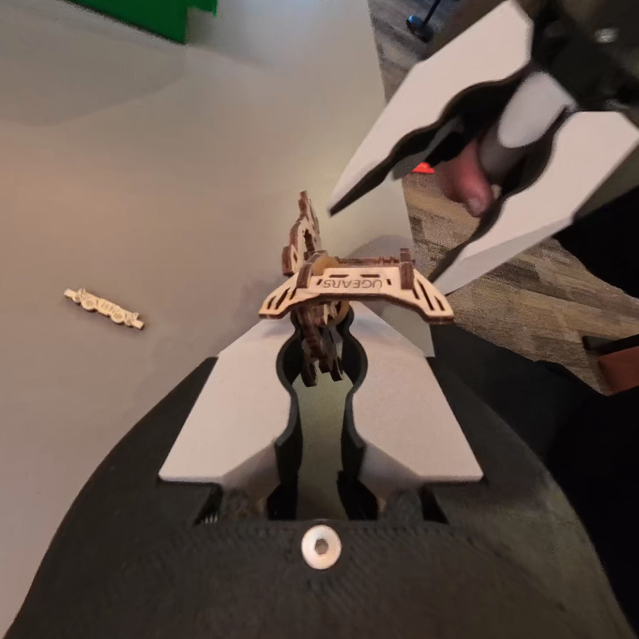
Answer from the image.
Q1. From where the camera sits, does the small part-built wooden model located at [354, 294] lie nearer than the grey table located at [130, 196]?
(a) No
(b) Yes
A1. (b)

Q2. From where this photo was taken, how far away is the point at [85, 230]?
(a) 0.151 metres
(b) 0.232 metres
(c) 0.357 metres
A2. (a)

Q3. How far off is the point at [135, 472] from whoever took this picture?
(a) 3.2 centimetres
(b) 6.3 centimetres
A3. (b)

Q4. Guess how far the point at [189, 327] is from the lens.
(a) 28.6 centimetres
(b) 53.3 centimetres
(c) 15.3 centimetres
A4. (c)

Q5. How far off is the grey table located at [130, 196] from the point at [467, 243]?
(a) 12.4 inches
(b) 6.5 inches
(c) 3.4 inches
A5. (b)

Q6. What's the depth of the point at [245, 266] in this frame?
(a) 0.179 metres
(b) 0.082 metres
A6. (a)

